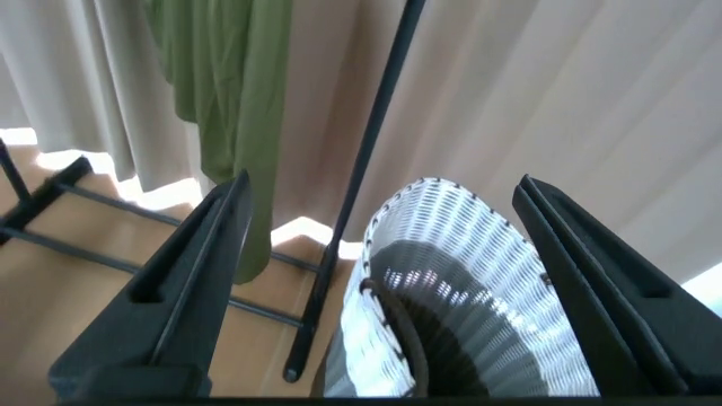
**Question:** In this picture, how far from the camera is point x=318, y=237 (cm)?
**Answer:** 100.8

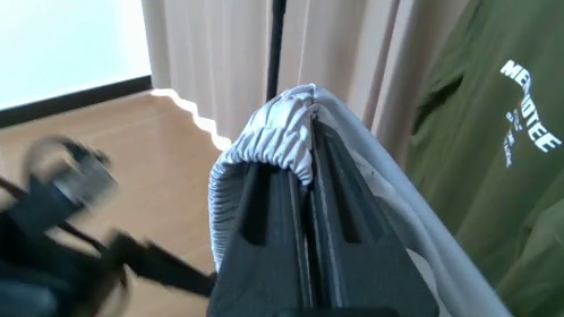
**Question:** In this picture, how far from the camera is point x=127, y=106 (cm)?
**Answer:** 175.5

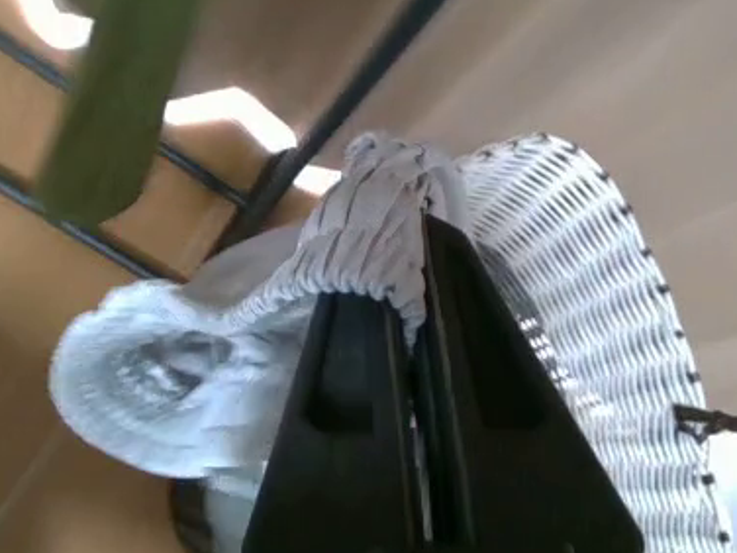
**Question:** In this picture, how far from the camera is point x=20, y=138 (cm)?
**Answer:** 73.8

